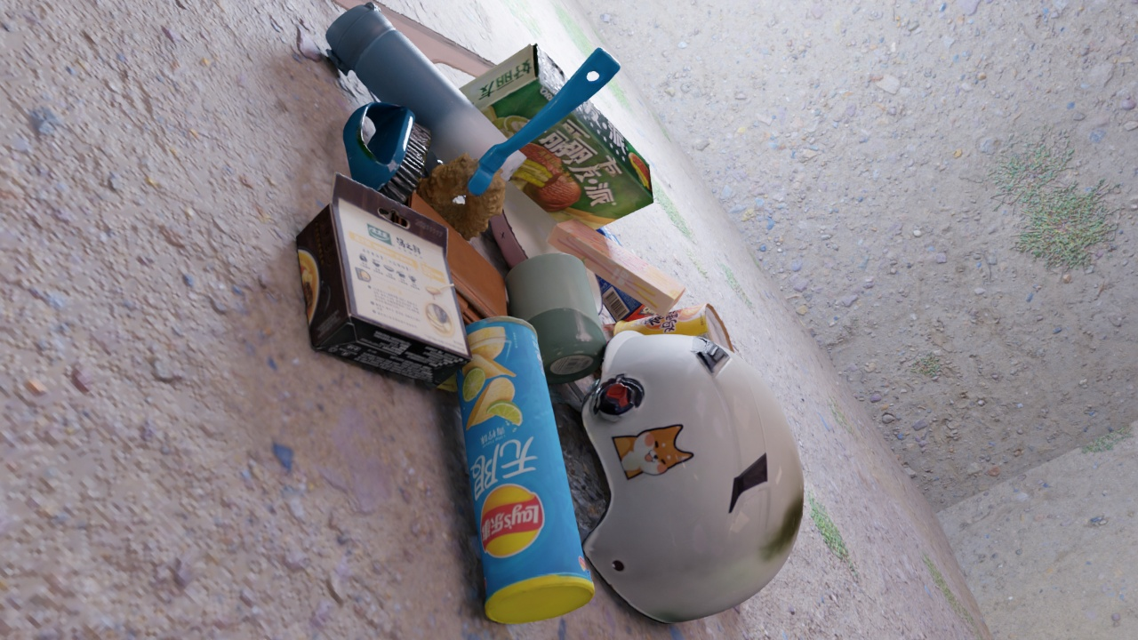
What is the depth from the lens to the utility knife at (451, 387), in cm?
70.2
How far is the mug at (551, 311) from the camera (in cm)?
80.1
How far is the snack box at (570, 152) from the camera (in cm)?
91.5
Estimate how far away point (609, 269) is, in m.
0.913
